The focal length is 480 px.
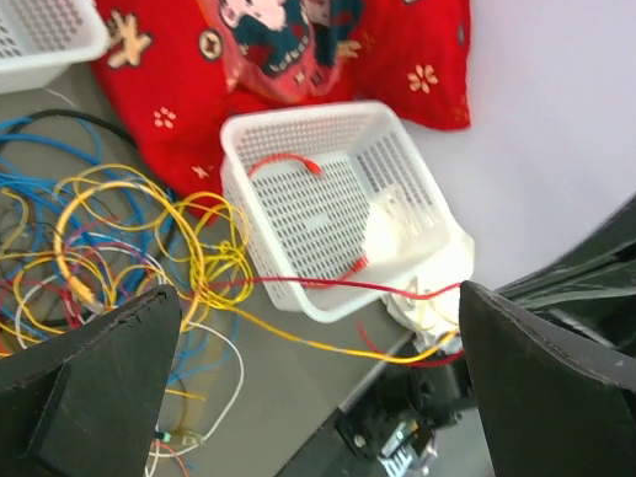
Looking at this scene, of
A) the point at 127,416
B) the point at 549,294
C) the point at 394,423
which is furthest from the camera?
the point at 394,423

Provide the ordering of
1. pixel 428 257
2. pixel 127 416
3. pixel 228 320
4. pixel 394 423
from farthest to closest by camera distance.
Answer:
pixel 428 257 → pixel 394 423 → pixel 228 320 → pixel 127 416

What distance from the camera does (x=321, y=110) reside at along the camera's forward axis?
2.201 feet

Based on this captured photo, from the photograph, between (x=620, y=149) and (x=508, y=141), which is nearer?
(x=620, y=149)

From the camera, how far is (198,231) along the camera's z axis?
0.590 meters

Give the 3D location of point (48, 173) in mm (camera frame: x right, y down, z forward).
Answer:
(-290, -70, 511)

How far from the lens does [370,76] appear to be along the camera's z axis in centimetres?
75.6

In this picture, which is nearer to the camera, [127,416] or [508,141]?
[127,416]

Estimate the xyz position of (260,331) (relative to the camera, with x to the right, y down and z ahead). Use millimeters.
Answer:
(-72, 115, 598)

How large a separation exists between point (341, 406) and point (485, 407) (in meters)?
0.534

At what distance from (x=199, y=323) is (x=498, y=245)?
0.537 m

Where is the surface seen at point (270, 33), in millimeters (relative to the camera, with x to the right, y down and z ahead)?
(-63, -267, 621)

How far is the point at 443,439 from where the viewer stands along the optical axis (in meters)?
0.720

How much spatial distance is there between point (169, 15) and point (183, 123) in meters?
0.122

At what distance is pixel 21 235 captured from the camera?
0.470m

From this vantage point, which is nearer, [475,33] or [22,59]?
[22,59]

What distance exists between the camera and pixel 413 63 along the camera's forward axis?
27.77 inches

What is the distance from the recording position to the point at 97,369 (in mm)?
96

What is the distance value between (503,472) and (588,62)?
0.699 meters

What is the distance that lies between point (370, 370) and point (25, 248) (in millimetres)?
457

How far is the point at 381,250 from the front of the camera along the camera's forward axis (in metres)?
0.778

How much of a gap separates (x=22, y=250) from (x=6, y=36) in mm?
262

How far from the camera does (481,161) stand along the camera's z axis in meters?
0.797
